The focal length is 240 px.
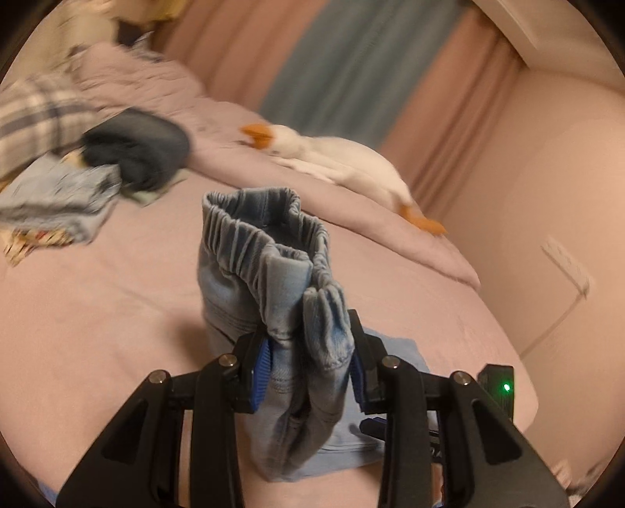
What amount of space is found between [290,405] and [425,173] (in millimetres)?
1767

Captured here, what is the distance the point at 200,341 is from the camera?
22.9 centimetres

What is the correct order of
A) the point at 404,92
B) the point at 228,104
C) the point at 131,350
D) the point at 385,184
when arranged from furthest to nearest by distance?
the point at 404,92, the point at 228,104, the point at 385,184, the point at 131,350

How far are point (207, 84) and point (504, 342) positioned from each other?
1.89m

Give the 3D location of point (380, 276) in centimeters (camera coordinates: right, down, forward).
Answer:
(16.1, 5.1, 56.3)

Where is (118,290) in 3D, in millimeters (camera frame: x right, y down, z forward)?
(-231, 41, 211)

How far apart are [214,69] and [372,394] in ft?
5.12

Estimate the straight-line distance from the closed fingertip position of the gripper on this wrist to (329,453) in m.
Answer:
0.17

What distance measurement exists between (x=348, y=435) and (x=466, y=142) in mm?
1950

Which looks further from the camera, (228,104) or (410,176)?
(410,176)

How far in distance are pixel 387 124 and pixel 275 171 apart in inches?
42.52

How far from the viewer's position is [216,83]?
1.04 m

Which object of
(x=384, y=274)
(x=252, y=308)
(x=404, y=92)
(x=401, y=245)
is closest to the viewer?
(x=252, y=308)

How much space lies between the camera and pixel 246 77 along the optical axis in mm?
1054

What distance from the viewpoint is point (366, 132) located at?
1318mm

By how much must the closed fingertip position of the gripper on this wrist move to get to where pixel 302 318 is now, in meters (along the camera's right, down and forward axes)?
(-0.004, -0.009, -0.037)

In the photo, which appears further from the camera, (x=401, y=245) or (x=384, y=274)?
(x=401, y=245)

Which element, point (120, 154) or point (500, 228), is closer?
point (120, 154)

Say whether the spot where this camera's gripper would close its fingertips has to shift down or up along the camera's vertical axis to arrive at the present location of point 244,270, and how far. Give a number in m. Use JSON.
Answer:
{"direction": "up", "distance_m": 0.028}

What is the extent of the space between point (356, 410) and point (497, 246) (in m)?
1.49

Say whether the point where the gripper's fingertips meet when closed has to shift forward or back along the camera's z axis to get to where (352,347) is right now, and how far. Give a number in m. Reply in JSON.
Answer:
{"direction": "back", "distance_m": 0.045}

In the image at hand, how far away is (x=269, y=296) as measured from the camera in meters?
0.09

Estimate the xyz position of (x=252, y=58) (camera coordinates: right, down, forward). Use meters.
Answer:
(-0.348, -1.122, 0.986)

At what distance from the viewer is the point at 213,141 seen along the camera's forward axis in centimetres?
55.4

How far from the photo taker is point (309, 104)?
1.19 metres

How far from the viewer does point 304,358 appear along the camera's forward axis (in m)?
0.10

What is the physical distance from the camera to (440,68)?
3.517 feet
